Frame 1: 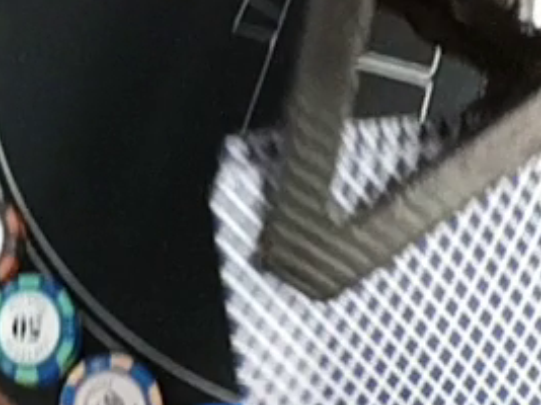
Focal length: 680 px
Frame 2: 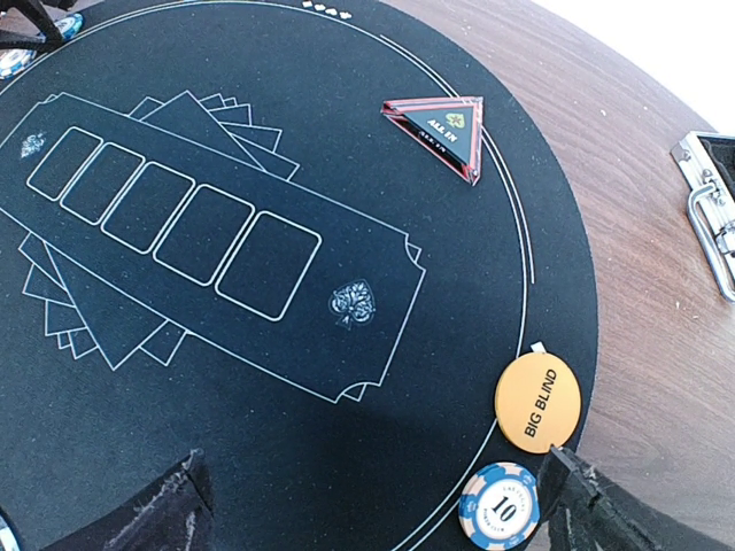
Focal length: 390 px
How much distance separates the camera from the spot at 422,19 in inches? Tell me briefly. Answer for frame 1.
Maybe 5.4 in.
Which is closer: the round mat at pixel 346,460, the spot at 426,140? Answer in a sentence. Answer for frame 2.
The round mat at pixel 346,460 is nearer.
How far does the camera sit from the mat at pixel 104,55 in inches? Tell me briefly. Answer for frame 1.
11.0 in or so.
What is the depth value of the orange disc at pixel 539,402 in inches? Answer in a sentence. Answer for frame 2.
That's 6.5 in.
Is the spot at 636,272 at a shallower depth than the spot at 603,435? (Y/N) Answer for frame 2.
N
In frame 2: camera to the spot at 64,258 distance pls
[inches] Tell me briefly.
Close to 5.9 in.
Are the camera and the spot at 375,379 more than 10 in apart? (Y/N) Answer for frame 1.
N
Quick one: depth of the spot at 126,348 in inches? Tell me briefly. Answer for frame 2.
Roughly 5.6 in from the viewpoint.
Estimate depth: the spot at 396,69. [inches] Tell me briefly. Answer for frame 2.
9.3 in.
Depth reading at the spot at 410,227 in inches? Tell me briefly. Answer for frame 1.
4.7 in.
